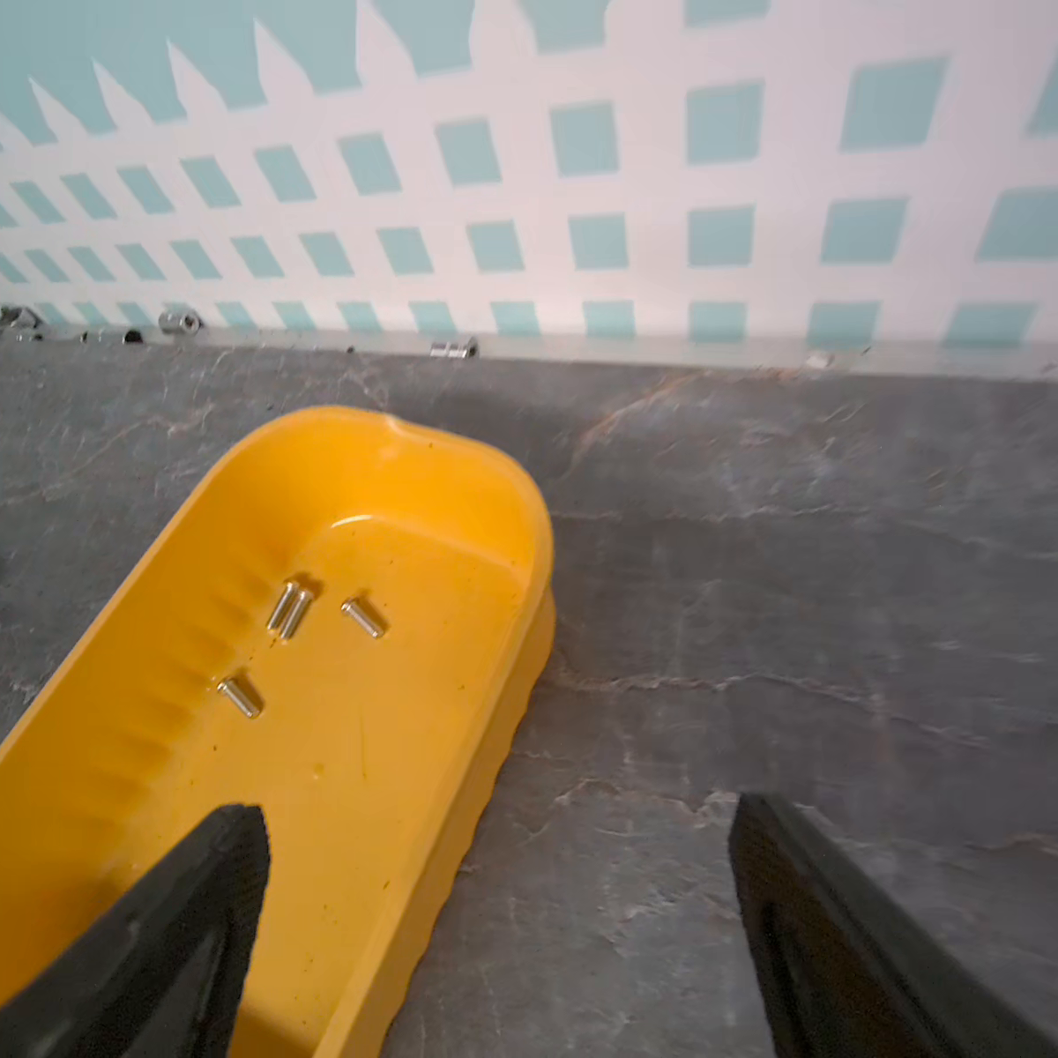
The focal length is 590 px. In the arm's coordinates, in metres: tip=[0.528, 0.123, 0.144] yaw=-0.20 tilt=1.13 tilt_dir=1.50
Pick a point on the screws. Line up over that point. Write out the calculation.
Screws: pixel (294, 614)
Going straight down, the gripper lands at: (601, 923)
Offset right in the image ≈ -0.136 m
Offset up in the image ≈ 0.118 m
Image right, in the arm's axes = (cos(yaw), sin(yaw)) = (cos(-0.20), sin(-0.20)) = (0.980, -0.199)
Image up, in the arm's axes = (-sin(yaw), cos(yaw)) = (0.199, 0.980)
Move = offset right × image right + offset up × image up = -0.136 × (0.980, -0.199) + 0.118 × (0.199, 0.980) = (-0.110, 0.143) m
New position = tip + move = (0.528, 0.123) + (-0.110, 0.143) = (0.418, 0.266) m
Distance to move = √((-0.110)² + 0.143²) = 0.180 m
Lined up to begin with (within 0.02 m)? 0.180 ≥ 0.02, so no
